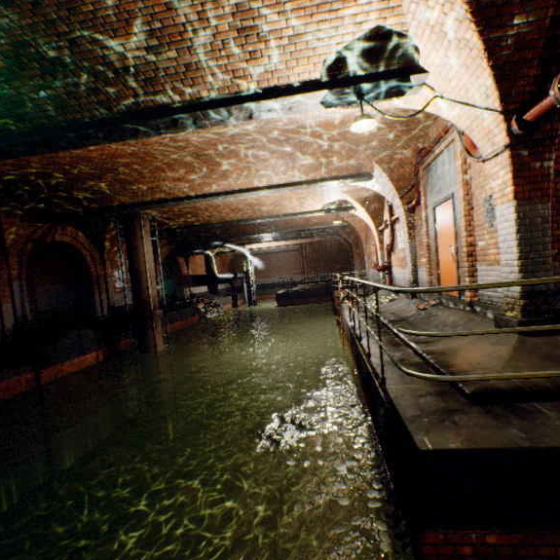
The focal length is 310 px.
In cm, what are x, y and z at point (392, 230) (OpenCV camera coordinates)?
(438, -192, 1214)

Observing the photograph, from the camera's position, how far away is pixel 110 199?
10.4 m

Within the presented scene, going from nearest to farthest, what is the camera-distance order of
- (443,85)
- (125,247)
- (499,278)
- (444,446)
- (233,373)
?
(444,446) < (443,85) < (499,278) < (125,247) < (233,373)

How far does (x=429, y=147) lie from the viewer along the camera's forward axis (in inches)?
291

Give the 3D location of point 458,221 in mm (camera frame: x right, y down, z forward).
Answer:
(3622, -1177, 6303)

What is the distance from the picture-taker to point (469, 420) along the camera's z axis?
9.46ft

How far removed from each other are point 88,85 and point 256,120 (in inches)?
101

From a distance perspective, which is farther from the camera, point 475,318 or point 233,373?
point 233,373

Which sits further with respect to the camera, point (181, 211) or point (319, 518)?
point (181, 211)

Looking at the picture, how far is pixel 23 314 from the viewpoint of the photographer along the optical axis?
11.8 meters

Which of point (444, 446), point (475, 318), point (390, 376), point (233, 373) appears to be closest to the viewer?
point (444, 446)

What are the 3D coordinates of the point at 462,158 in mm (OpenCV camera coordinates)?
(3404, -2263, 5839)

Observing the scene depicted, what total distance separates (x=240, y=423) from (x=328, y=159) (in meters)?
12.3

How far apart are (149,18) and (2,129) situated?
363 centimetres

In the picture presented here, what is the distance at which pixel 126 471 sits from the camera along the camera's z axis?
1110cm

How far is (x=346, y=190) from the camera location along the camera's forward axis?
42.2 ft

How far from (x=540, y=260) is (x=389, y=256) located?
29.5ft

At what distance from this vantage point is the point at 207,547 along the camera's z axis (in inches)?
313

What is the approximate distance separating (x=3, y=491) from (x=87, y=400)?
11.0 feet

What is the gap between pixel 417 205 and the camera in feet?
28.8

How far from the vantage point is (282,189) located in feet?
33.3

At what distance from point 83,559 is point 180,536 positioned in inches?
92.9

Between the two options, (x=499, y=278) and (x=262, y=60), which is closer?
(x=262, y=60)
